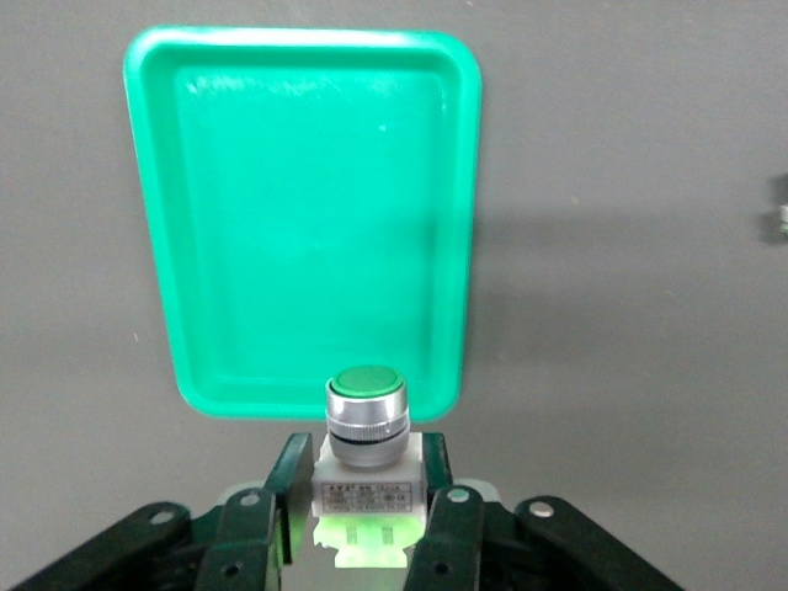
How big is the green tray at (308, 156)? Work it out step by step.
True span ≈ 33.1 cm
Edges: (295, 418), (303, 30)
Span in the image = √((303 − 295)² + (418 − 30)²) = 388 px
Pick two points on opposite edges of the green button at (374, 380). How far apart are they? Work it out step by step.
True span ≈ 2.5 cm
Edges: (330, 385), (402, 378)
Span in the image = √((402 − 330)² + (385 − 378)²) = 72 px
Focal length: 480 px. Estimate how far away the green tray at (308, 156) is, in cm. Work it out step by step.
Distance = focal length × true span / span in the image = 480 × 33.1 / 388 = 40.9 cm
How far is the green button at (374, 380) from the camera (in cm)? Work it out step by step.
Distance = focal length × true span / span in the image = 480 × 2.5 / 72 = 16.7 cm
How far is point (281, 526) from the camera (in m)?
0.123
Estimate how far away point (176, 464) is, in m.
0.515
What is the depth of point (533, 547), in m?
0.103
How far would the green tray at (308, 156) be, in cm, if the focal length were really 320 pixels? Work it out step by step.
Distance = focal length × true span / span in the image = 320 × 33.1 / 388 = 27.3 cm
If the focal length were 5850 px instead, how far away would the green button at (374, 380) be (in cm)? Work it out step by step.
Distance = focal length × true span / span in the image = 5850 × 2.5 / 72 = 203.1 cm
